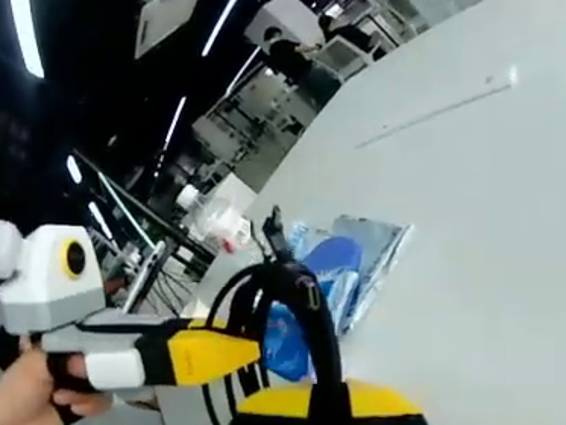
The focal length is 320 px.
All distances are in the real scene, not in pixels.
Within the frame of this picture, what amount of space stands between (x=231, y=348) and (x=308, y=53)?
364.2 centimetres

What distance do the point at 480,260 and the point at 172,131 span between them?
6.274 m

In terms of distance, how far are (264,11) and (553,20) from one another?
19.976 feet

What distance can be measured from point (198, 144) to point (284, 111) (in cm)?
211.8

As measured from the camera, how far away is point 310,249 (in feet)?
1.291

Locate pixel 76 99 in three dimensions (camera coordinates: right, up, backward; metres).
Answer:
(-2.496, 1.388, -3.055)

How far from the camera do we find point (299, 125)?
4.691 metres

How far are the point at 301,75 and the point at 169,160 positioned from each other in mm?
3412

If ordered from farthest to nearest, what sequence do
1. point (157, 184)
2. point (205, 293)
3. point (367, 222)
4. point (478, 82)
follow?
point (157, 184), point (205, 293), point (478, 82), point (367, 222)

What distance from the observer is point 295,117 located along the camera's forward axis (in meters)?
4.641

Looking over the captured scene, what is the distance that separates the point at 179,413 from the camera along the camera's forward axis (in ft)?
1.339

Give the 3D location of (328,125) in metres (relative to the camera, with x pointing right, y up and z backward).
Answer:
(0.121, 0.242, -0.851)

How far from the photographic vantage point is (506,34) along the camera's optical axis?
37.8cm

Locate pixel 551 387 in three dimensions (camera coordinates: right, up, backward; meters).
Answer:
(0.128, -0.083, -0.095)

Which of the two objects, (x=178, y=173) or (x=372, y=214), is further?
(x=178, y=173)

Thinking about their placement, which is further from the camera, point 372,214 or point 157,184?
point 157,184

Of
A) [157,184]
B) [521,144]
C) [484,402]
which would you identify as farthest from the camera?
[157,184]

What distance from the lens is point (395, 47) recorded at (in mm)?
3114

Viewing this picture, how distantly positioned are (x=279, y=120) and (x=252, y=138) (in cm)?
111.1

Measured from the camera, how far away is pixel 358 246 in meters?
0.310

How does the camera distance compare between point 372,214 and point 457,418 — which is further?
point 372,214

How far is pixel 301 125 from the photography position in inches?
183.95

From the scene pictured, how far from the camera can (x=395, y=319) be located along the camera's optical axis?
0.221 metres
